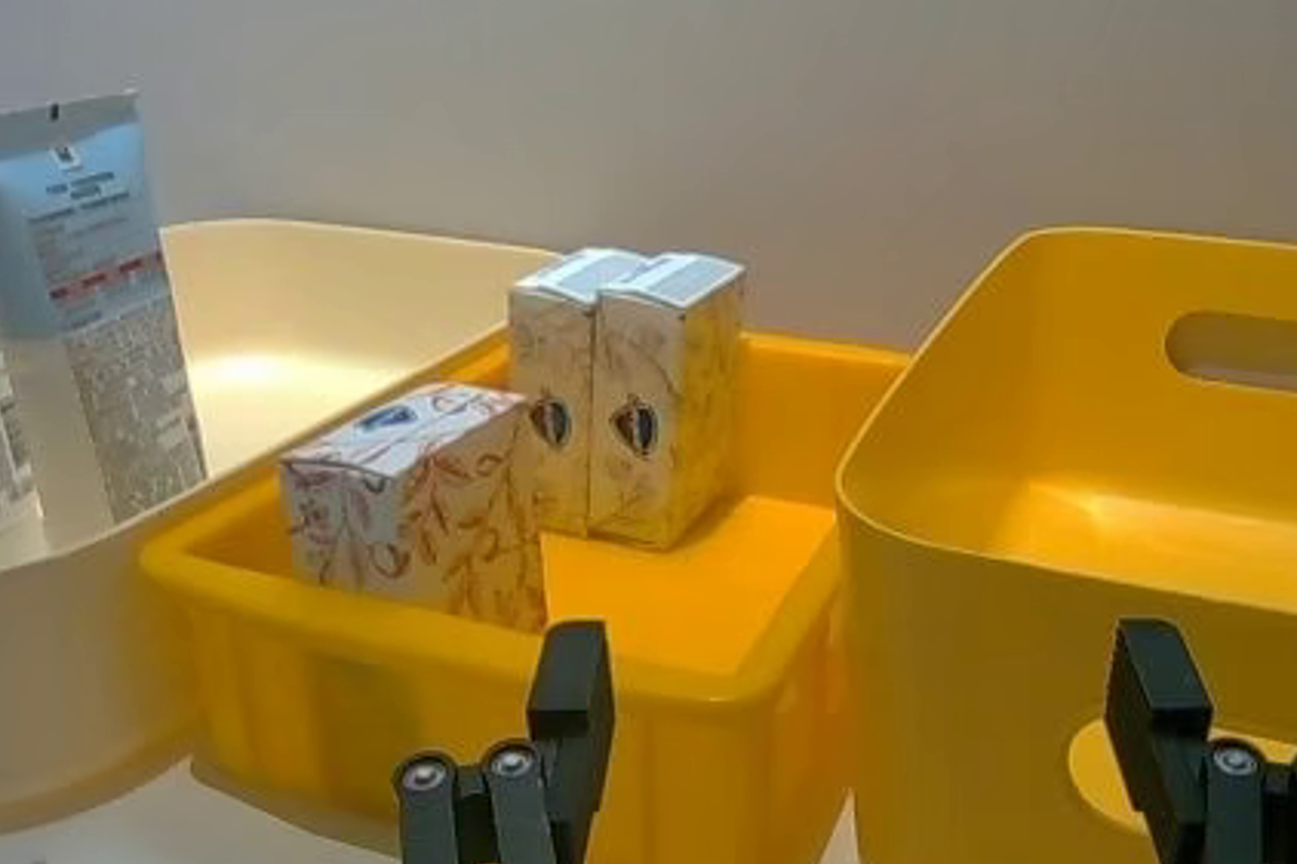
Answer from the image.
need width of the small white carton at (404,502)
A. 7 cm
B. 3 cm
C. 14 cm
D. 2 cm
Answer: A. 7 cm
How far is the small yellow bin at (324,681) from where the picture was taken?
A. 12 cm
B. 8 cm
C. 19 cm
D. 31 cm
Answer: D. 31 cm
